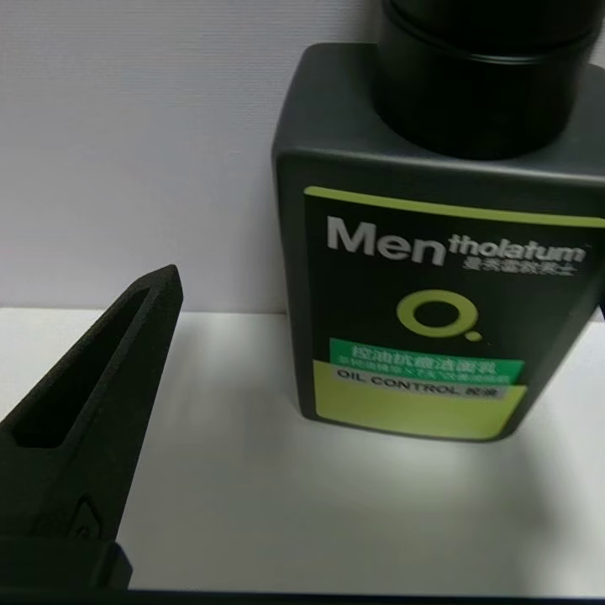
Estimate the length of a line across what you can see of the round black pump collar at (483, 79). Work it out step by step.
Real size ≈ 3.3 cm
Edge pixels: (373, 79), (581, 79)
Size in the image = 581 - 373 = 208 px
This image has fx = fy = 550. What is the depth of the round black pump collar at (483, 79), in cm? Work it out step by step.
Distance from the camera = focal length · real size / size in the image = 550 · 3.3 / 208 = 8.7 cm
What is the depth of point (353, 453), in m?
0.17
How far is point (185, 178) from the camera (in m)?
0.15
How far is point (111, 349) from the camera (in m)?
0.09
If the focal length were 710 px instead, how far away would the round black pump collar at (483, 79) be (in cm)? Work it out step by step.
Distance from the camera = focal length · real size / size in the image = 710 · 3.3 / 208 = 11.3 cm
